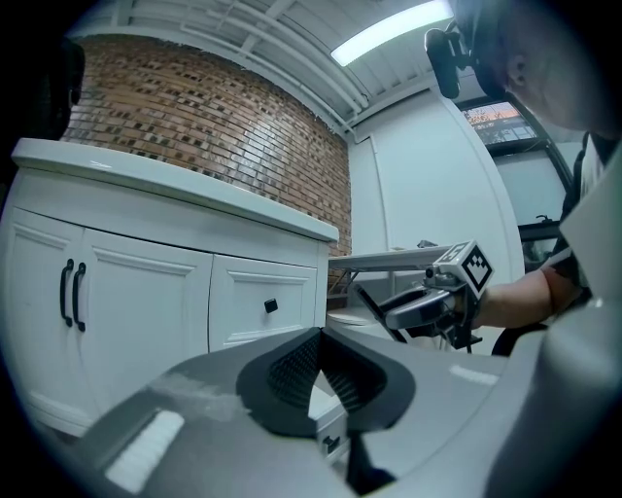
In this image, the depth of the point at (298, 200) is roughly one hundred two centimetres.
The point at (298, 200) lies at a distance from the point at (420, 168) of about one hundred eight centimetres.
Straight-line distance, the point at (411, 217) to the point at (220, 324): one hundred thirty-one centimetres.
Measured from the camera, the point at (214, 207) is twenty-seven centimetres away.
Between the point at (420, 168) and the point at (220, 324), the one lying at greater depth is the point at (420, 168).
Looking at the point at (232, 340) and the point at (200, 196), what sits nearer the lens is the point at (200, 196).
From where the picture was taken, the point at (411, 217) is about one hundred two centimetres away.
The distance of the point at (200, 196) from the point at (214, 207) is about four centimetres.
